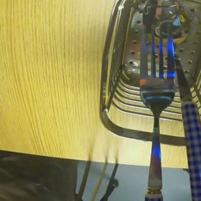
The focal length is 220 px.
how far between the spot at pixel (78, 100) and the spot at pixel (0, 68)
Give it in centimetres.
approx 11.2 centimeters
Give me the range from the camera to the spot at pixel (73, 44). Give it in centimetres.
23.1 centimeters from the camera.
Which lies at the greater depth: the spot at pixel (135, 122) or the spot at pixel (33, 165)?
Looks like the spot at pixel (33, 165).
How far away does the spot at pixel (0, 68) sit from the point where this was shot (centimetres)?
It's about 26.0 centimeters away.
